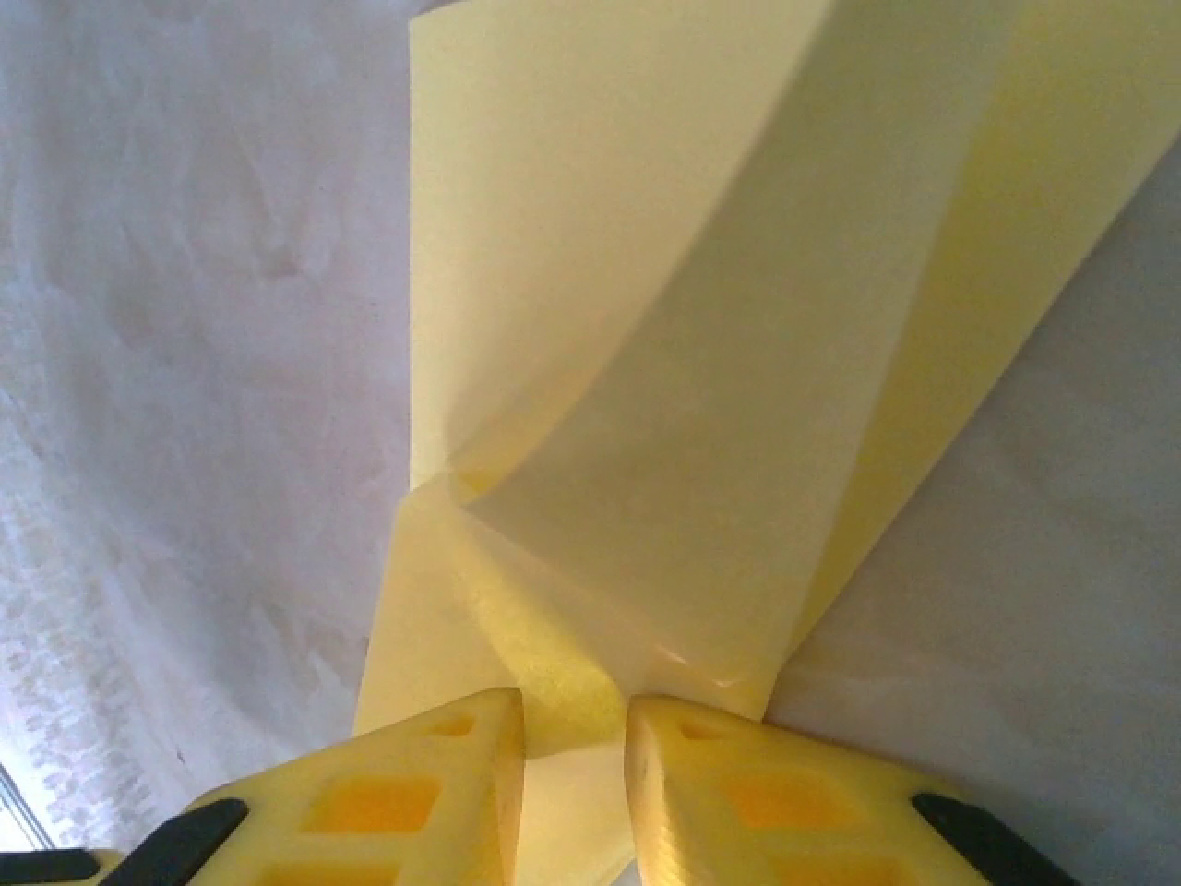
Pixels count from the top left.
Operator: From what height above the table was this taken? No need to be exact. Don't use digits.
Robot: Six centimetres.
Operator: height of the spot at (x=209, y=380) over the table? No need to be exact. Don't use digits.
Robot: Zero centimetres.
